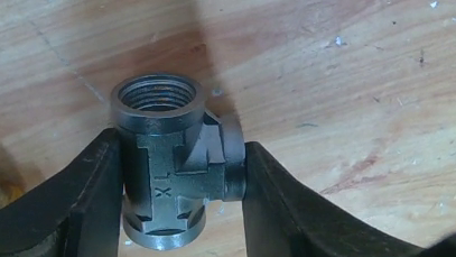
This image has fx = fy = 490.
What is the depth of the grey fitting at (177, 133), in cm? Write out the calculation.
Real size ≈ 5.0 cm
Opposite edges: (172, 74), (189, 242)
Apparent size = √((189 − 172)² + (242 − 74)²) = 169 px
Distance from the camera = focal length × real size / apparent size = 490 × 5.0 / 169 = 14.5 cm
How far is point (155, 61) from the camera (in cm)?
14.4
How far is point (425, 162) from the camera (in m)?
0.17
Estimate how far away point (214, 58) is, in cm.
14.5
